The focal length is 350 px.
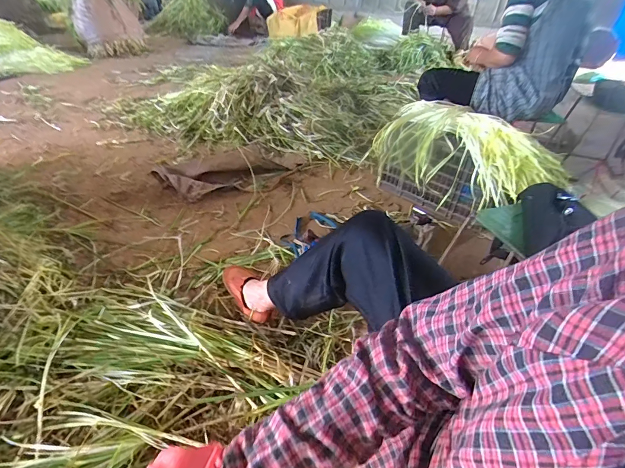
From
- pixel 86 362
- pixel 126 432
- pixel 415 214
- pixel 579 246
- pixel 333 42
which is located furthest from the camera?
pixel 333 42

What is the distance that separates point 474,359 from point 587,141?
1836 mm

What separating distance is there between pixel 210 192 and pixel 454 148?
87.4 centimetres

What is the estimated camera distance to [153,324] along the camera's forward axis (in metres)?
0.82

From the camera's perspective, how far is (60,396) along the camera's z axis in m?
0.70

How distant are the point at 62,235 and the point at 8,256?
21.5 cm

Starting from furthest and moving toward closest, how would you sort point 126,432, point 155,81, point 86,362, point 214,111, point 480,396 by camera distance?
point 155,81 → point 214,111 → point 86,362 → point 126,432 → point 480,396

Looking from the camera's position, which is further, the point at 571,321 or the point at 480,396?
the point at 480,396

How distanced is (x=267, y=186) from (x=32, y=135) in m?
1.18

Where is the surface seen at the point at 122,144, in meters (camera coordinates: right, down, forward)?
(-0.867, -0.407, 1.610)

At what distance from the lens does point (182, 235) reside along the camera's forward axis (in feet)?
3.76

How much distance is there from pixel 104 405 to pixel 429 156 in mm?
1155

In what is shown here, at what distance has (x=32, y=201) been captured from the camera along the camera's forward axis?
121.1 cm

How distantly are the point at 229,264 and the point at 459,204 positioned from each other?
32.39 inches

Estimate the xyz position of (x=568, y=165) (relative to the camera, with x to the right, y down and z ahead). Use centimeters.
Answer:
(121.6, -32.5, 167.6)

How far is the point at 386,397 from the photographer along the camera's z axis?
34.5 centimetres

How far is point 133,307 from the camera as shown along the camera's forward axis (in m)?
0.87

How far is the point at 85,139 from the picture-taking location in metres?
1.62

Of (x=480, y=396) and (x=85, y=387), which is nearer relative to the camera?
(x=480, y=396)

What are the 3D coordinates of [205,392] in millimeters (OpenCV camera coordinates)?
(-224, 332, 738)

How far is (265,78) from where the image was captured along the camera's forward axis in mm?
1737

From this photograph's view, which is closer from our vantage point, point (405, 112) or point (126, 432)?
point (126, 432)

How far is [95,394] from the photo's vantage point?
71.0cm
